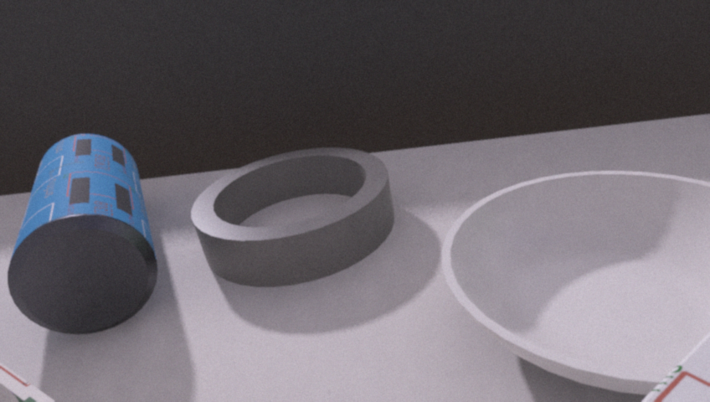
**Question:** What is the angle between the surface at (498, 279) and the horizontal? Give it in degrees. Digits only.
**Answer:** 36

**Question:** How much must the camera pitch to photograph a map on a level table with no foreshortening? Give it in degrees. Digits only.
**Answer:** 63

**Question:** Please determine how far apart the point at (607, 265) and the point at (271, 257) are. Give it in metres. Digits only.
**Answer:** 0.131

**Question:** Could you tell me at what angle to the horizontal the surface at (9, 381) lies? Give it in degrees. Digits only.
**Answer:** 0

